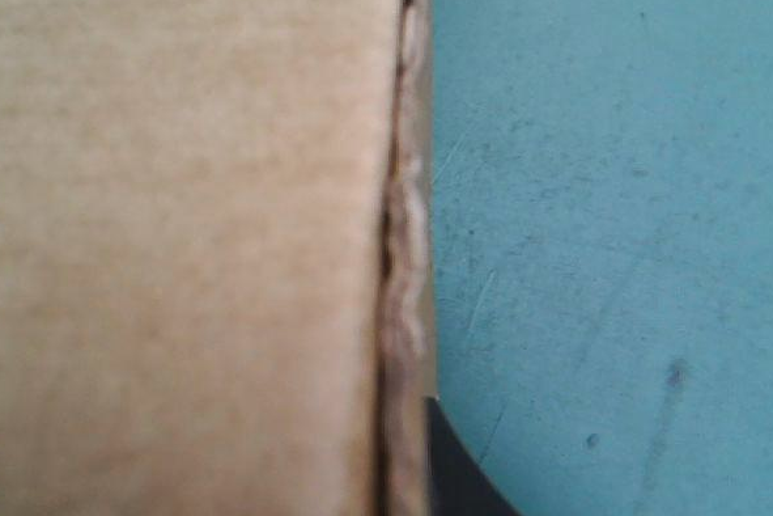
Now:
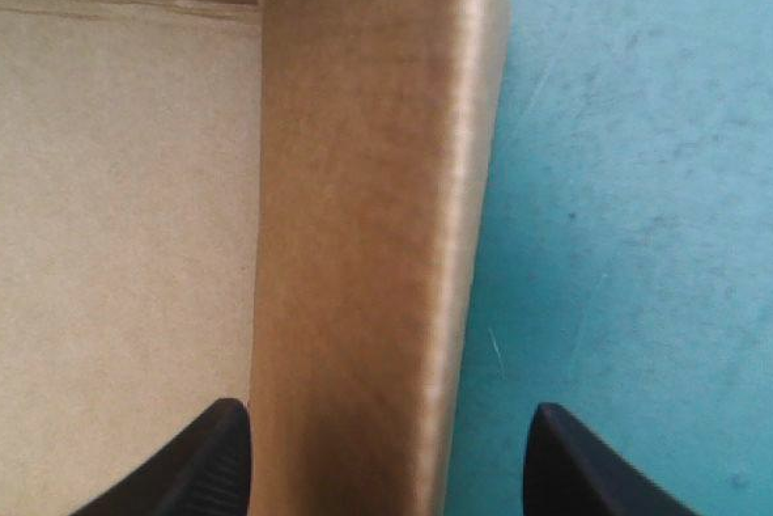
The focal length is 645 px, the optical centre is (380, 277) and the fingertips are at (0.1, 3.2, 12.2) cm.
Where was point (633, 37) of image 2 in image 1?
[515, 125]
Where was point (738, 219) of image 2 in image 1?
[583, 240]
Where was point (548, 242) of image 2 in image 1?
[455, 249]
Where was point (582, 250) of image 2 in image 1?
[477, 256]
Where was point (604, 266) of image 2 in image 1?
[492, 268]
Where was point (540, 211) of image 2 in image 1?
[450, 228]
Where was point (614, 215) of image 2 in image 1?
[499, 233]
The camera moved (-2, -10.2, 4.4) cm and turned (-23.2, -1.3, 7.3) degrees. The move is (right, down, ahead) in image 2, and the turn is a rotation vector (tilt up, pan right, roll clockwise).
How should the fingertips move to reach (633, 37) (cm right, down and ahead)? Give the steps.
Match in image 1: (515, 125)
Lens distortion: small
Without the rotation = (515, 125) rotated by (23.2, 1.3, -7.3) degrees = (517, -224)
Parallax in y = -224 - 37 = -261 px
Pixels from centre = -224 - 277 = -501 px
Depth = (focal length × move down - pixels from centre × move ahead) / parallax = (645 × (-10.2) - (-501) × 4.4) / (-261) = (-6579 - (-2204.4)) / (-261) = -4374.6 / (-261) = 16.8 cm
Right of the camera = (x - centre x) × depth / focal length = (633 - 380) × 16.8 / 645 = 6.6 cm
Down from the camera = (y - centre y) × depth / focal length = (37 - 277) × 16.8 / 645 = -6.3 cm
From the fingertips = (right, down, depth) - fingertips = (6.6, -6.3, 16.8) - (0.1, 3.2, 12.2) = (6.5, -9.5, 4.6) cm
Would the fingertips close on that exact spot? no
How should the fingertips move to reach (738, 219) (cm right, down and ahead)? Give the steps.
Match in image 1: (583, 240)
Lens distortion: small
Without the rotation = (583, 240) rotated by (23.2, 1.3, -7.3) degrees = (600, -77)
Parallax in y = -77 - 219 = -296 px
Pixels from centre = -77 - 277 = -354 px
Depth = (focal length × move down - pixels from centre × move ahead) / parallax = (645 × (-10.2) - (-354) × 4.4) / (-296) = (-6579 - (-1557.6)) / (-296) = -5021.4 / (-296) = 17.0 cm
Right of the camera = (x - centre x) × depth / focal length = (738 - 380) × 17.0 / 645 = 9.4 cm
Down from the camera = (y - centre y) × depth / focal length = (219 - 277) × 17.0 / 645 = -1.5 cm
From the fingertips = (right, down, depth) - fingertips = (9.4, -1.5, 17.0) - (0.1, 3.2, 12.2) = (9.3, -4.7, 4.8) cm
Would the fingertips close on that exact spot? no
